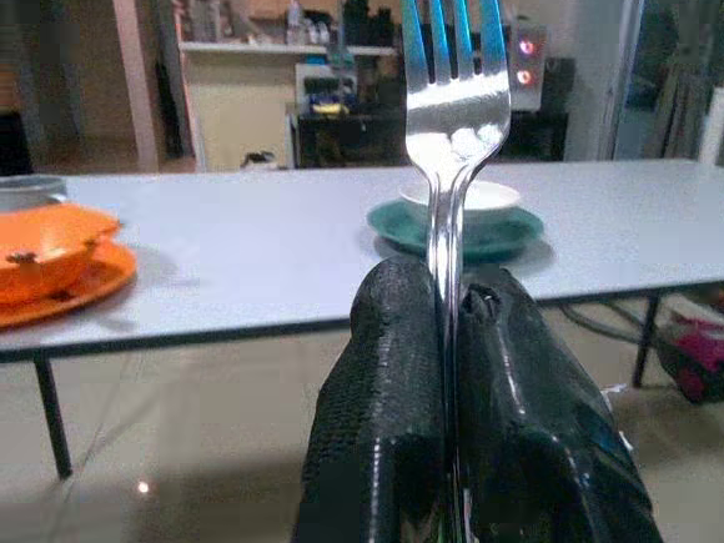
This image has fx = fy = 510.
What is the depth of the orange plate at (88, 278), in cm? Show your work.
Physical size ~ 13.5 cm
Edges: (11, 326), (131, 252)
Apparent size = sqrt((131 - 11)**2 + (326 - 252)**2) = 141 px
Depth = focal length * physical size / apparent size = 510 * 13.5 / 141 = 48.8 cm
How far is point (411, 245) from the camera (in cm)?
57.6
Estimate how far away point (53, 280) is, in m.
0.454
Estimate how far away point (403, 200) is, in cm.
62.0
